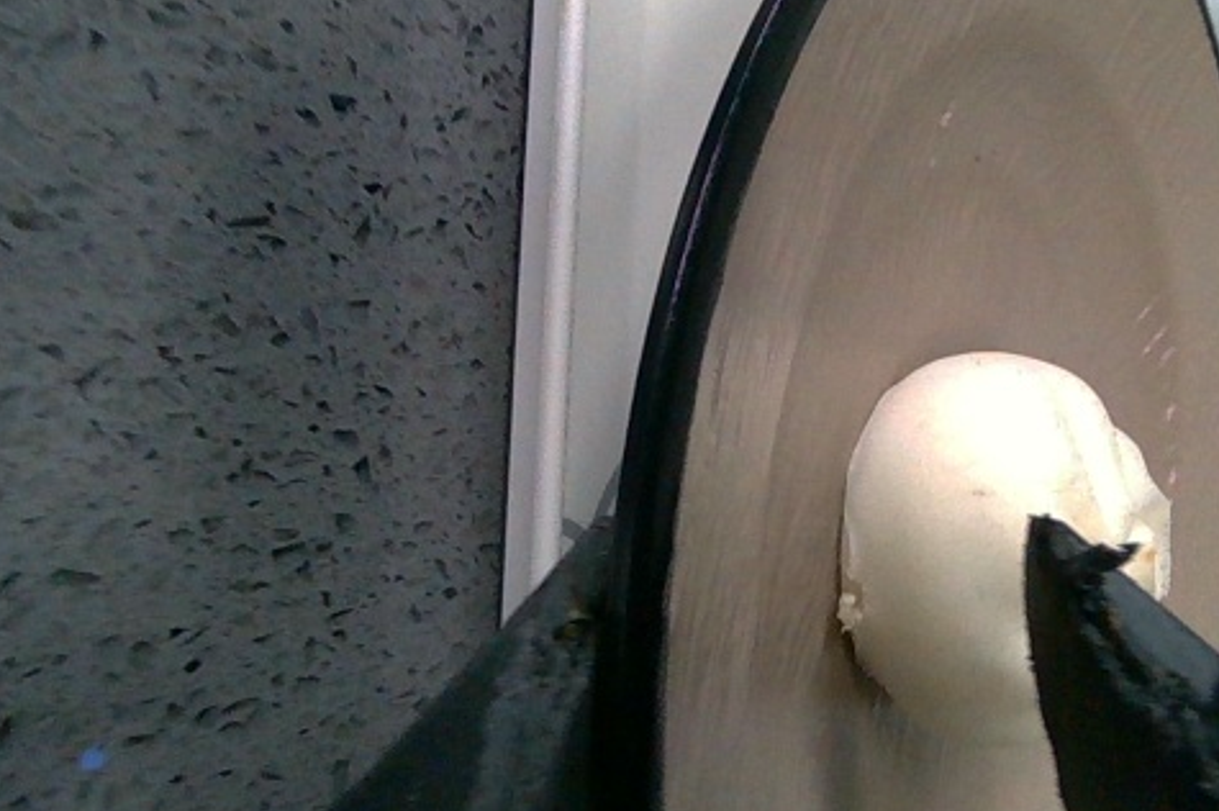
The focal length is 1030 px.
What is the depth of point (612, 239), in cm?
13.9
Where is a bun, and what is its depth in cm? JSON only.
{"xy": [973, 514], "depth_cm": 13.2}
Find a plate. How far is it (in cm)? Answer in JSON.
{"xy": [986, 129], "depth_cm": 16.6}
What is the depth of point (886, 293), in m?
0.14
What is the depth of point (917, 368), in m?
0.15
